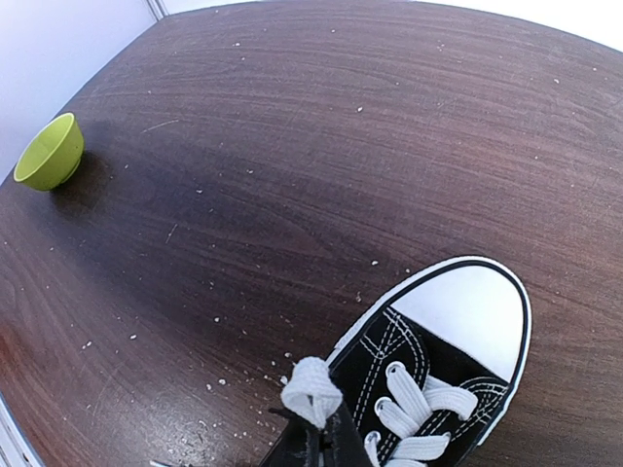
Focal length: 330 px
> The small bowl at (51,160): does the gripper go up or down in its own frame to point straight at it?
It's up in the gripper's frame.
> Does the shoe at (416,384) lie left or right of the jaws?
Right, as far as I can tell.
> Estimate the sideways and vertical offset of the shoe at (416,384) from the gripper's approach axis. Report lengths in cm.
It's 4.0cm right and 2.3cm down.
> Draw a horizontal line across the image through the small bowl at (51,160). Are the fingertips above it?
No.
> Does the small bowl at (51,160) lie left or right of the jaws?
Left, as far as I can tell.
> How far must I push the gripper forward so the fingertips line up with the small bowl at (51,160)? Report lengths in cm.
Around 23.4cm forward.
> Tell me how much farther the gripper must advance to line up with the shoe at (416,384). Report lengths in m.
Close to 0.026m.
